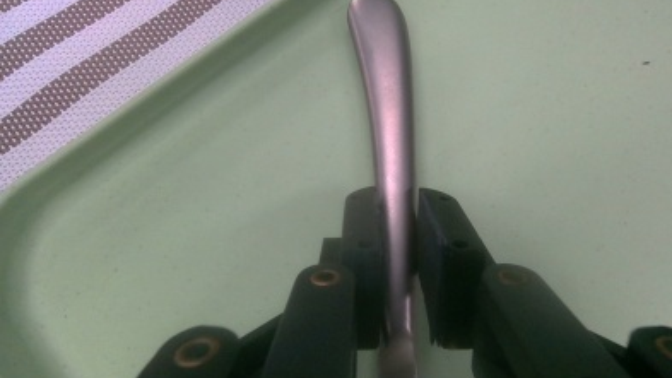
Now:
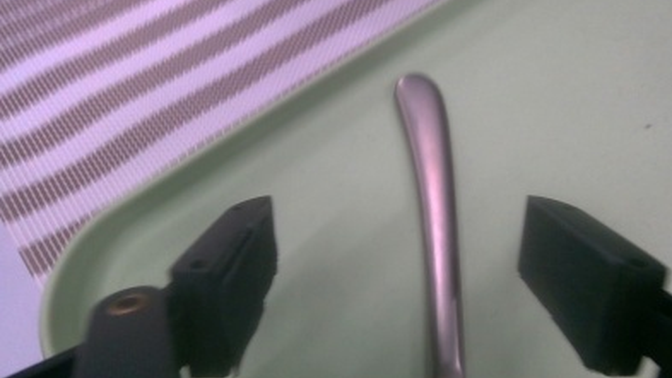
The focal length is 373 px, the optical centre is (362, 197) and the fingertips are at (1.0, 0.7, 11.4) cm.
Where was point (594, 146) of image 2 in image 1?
[580, 88]
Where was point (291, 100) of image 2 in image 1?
[227, 42]
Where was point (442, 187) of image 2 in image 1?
[399, 131]
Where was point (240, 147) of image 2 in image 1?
[171, 103]
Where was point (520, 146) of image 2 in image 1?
[494, 89]
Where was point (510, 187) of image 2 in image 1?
[480, 140]
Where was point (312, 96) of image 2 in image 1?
[252, 36]
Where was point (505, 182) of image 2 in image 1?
[474, 132]
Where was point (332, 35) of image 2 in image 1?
out of view
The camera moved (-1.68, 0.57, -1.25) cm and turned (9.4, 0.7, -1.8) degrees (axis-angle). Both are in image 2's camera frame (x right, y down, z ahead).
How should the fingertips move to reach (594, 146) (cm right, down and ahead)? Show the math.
In image 1: (580, 88)
Lens distortion: small
Corrected for the turn = (580, 88) rotated by (-9.4, -0.7, 1.8) degrees = (569, 159)
Disparity in x = 569 - 594 = -25 px
Pixels from centre = 569 - 362 = 207 px
Depth = (focal length · move right - pixels from centre · move ahead) / disparity = (373 · (-1.68) - 207 · (-1.25)) / (-25) = (-626.64 - (-258.75)) / (-25) = -367.89 / (-25) = 14.7 cm
Right of the camera = (x - centre x) · depth / focal length = (594 - 362) · 14.7 / 373 = 9.1 cm
Down from the camera = (y - centre y) · depth / focal length = (146 - 197) · 14.7 / 373 = -2.0 cm
Offset = (right, down, depth) - fingertips = (9.1, -2.0, 14.7) - (1.0, 0.7, 11.4) = (8.1, -2.7, 3.3) cm
Between the fingers? no
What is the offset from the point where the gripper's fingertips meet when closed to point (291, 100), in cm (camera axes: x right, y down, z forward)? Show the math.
In image 1: (227, 42)
Lens distortion: small
Corrected for the turn = (227, 42) rotated by (-9.4, -0.7, 1.8) degrees = (233, 105)
Disparity in x = 233 - 291 = -58 px
Pixels from centre = 233 - 362 = -129 px
Depth = (focal length · move right - pixels from centre · move ahead) / disparity = (373 · (-1.68) - (-129) · (-1.25)) / (-58) = (-626.64 - 161.25) / (-58) = -787.89 / (-58) = 13.6 cm
Right of the camera = (x - centre x) · depth / focal length = (291 - 362) · 13.6 / 373 = -2.6 cm
Down from the camera = (y - centre y) · depth / focal length = (100 - 197) · 13.6 / 373 = -3.5 cm
Offset = (right, down, depth) - fingertips = (-2.6, -3.5, 13.6) - (1.0, 0.7, 11.4) = (-3.6, -4.2, 2.2) cm
Between the fingers? no
